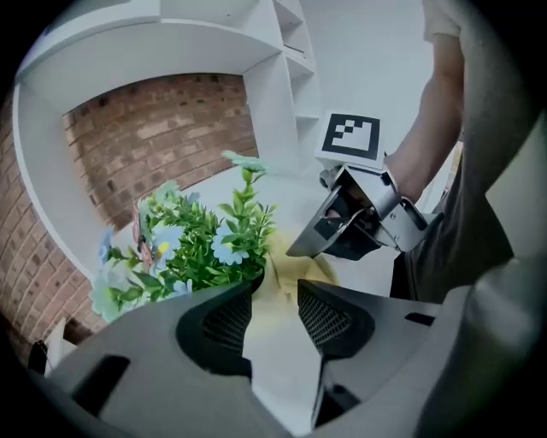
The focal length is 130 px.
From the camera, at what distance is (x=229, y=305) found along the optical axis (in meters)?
0.064

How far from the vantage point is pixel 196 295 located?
60 millimetres

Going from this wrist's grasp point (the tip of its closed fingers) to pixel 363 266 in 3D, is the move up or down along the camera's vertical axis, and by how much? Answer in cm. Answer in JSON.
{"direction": "down", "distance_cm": 3.1}

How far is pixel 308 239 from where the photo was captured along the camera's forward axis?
134mm

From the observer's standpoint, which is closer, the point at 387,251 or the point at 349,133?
the point at 349,133

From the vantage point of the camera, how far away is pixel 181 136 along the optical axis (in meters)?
0.393

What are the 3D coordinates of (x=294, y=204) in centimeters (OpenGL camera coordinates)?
(6.0, 3.9, -37.3)

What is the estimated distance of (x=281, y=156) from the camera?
0.547 meters

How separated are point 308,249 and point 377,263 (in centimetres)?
15.9

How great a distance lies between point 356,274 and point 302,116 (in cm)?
58.2

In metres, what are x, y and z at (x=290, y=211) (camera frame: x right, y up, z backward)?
(0.044, 0.015, -0.347)

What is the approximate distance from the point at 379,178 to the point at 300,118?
539 millimetres

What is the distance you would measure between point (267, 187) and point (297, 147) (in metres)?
0.206

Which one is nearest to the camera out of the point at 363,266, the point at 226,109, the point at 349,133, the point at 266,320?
the point at 349,133

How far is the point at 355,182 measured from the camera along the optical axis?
0.326 feet

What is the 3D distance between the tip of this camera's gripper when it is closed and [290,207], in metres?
0.267

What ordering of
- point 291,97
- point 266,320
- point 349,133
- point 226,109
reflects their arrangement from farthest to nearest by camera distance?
point 226,109
point 291,97
point 266,320
point 349,133

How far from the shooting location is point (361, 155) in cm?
9.5

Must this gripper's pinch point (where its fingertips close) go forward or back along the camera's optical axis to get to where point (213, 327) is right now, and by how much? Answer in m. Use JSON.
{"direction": "back", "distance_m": 0.062}

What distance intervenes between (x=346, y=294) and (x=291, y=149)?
0.545 m

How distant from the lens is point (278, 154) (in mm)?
551

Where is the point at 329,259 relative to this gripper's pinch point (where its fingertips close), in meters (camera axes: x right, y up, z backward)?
(0.089, -0.021, -0.101)

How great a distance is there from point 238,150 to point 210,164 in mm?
170

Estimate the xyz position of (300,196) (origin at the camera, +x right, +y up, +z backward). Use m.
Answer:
(0.084, 0.066, -0.400)

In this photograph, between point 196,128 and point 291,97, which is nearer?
point 291,97

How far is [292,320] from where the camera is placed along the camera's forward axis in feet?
0.471

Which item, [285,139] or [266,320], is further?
[285,139]
